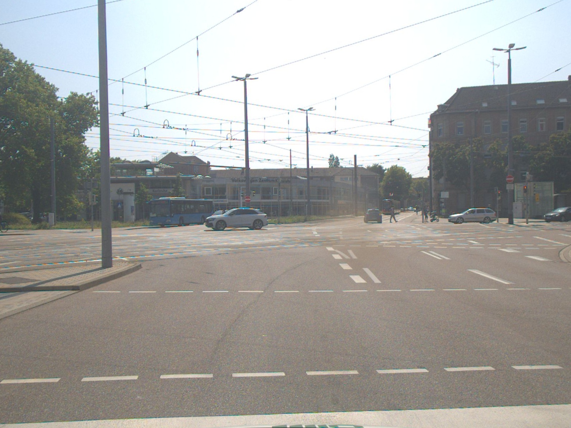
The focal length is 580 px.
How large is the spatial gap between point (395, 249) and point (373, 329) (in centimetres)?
1496

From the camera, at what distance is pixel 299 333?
7.28 m

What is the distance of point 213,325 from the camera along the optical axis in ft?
25.6

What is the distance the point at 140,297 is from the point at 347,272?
20.5 ft

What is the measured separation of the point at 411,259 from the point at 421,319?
10067mm

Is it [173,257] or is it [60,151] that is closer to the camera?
[173,257]

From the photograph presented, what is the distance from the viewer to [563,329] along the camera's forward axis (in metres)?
7.59

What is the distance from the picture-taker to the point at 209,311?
895 cm

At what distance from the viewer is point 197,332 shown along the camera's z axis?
7290 millimetres

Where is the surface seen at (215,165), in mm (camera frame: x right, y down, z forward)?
(-6857, -4535, 56657)

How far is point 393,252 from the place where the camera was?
20.8m

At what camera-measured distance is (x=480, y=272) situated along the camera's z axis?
1484cm

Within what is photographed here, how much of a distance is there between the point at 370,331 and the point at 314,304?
2532 millimetres

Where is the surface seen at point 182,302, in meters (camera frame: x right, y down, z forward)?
(-1.75, 1.44, 9.86)

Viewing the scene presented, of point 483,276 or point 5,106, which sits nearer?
point 483,276

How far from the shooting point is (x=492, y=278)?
13.6 meters

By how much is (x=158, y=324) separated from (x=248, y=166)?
4842 cm

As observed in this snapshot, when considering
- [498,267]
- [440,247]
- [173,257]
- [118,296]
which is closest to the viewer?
[118,296]

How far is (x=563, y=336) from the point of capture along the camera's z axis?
7238 mm

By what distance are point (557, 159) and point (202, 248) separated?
2650 inches

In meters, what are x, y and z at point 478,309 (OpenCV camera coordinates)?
(3.13, 1.47, 9.32)

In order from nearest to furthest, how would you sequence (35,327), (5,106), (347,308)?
(35,327)
(347,308)
(5,106)

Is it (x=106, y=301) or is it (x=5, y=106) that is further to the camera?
(x=5, y=106)
